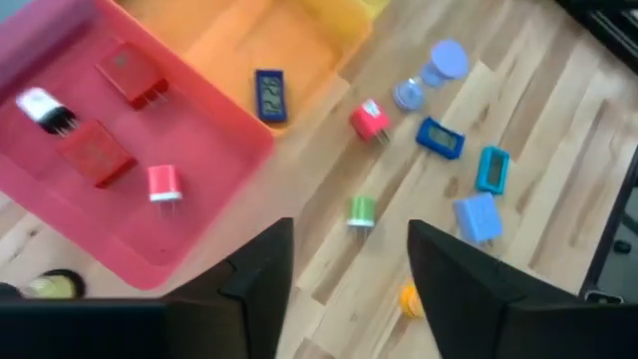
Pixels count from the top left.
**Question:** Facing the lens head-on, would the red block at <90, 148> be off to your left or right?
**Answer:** Right.

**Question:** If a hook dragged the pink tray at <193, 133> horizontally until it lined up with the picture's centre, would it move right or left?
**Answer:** Right.

